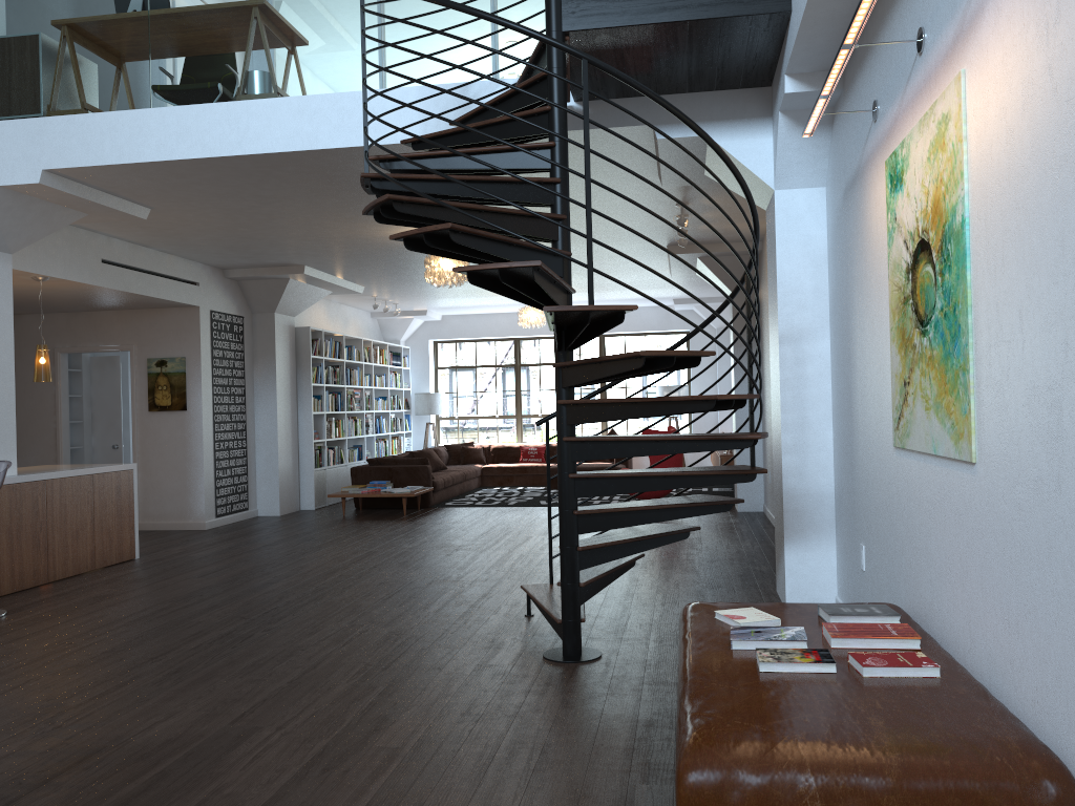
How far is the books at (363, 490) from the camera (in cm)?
1159.0
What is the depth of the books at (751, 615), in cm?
345.5
